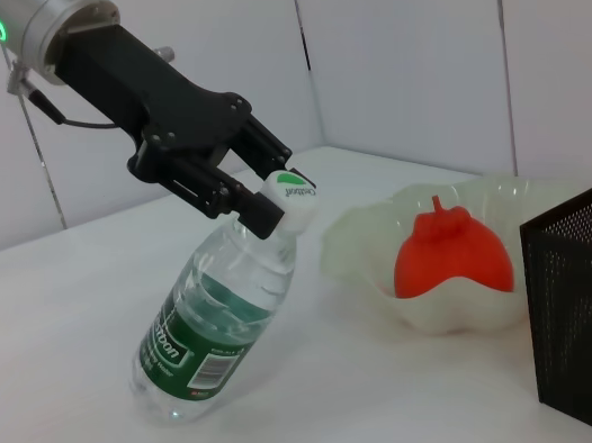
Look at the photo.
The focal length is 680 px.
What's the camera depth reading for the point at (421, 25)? Roughly 772 mm.
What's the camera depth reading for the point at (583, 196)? Roughly 374 mm.
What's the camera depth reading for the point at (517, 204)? Roughly 589 mm.
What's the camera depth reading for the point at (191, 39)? Roughly 937 mm.
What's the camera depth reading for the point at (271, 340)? Roughly 519 mm.
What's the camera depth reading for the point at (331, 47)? Roughly 950 mm.
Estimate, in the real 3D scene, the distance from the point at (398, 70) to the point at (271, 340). About 446 mm, straight-line.
